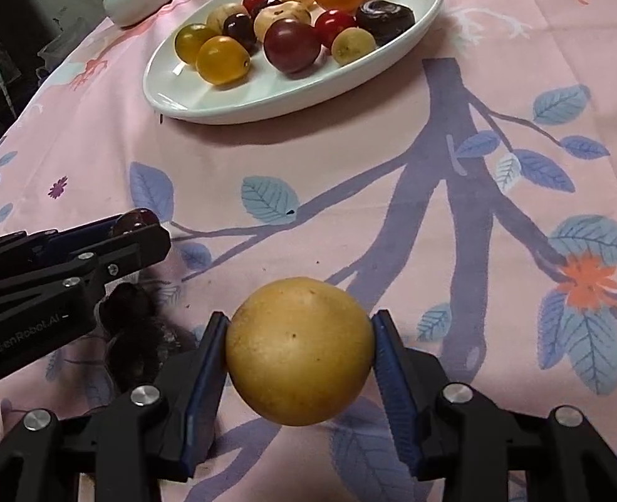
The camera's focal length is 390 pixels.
Estimate how far the spot at 517,154 lies from the spot at 497,91 in the physical scene. (in millimetres)

51 millimetres

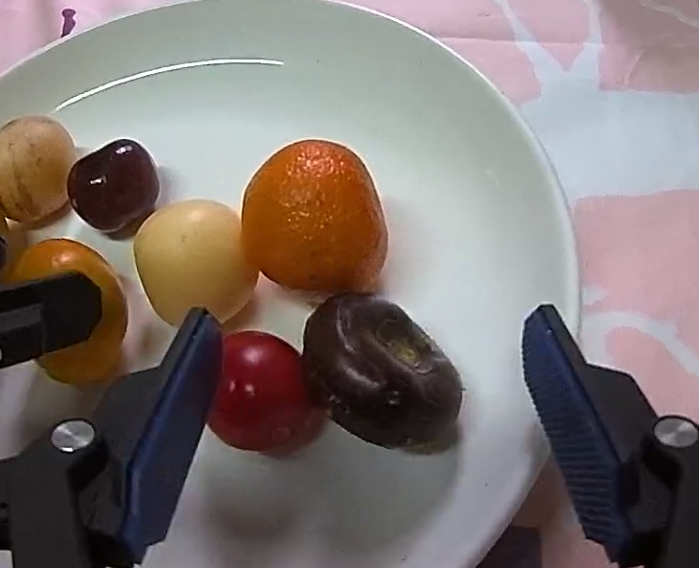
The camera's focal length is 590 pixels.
Estimate how far the spot at 534,461 lies from the spot at 463,185 in the physical scene. (in millimetres)

96 millimetres

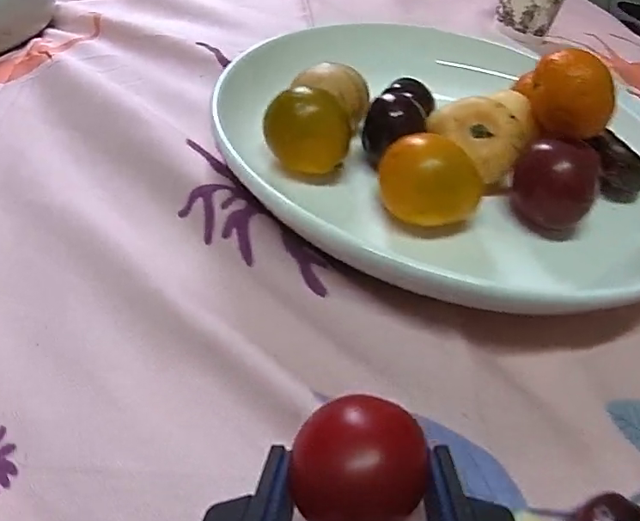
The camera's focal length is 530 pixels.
Estimate how far the spot at 251,274 lies from the spot at 576,396 in the physical scene. (in millimetres)

130 millimetres

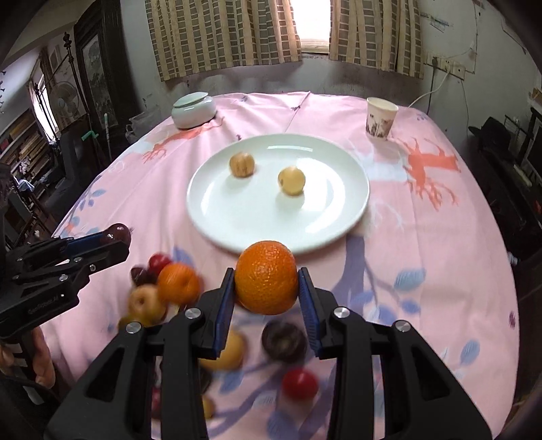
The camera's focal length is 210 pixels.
Estimate how far the spot at 184,194 lies from the spot at 219,334 in the physical scene. (in millimetres)

300 millimetres

